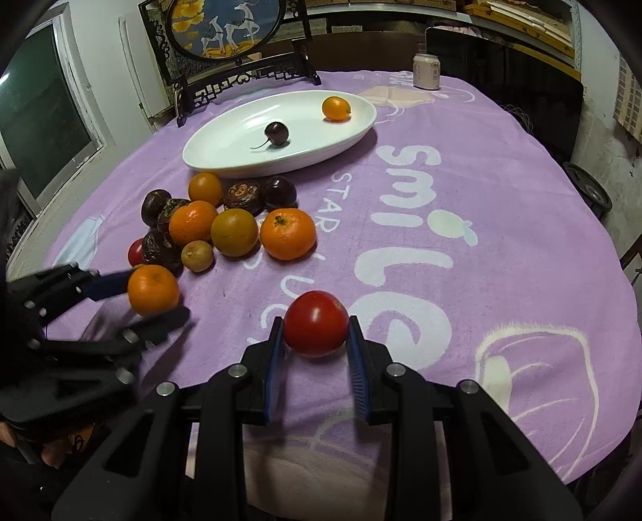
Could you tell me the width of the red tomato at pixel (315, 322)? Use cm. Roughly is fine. About 3 centimeters.
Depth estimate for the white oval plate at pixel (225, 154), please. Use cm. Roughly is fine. It's roughly 29 centimeters from the lens.
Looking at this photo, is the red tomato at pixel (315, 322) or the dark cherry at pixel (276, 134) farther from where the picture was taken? The dark cherry.
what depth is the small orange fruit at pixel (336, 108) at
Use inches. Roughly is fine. Its depth is about 11 inches.
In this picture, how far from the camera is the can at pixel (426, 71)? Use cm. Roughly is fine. Roughly 39 centimeters from the viewpoint.
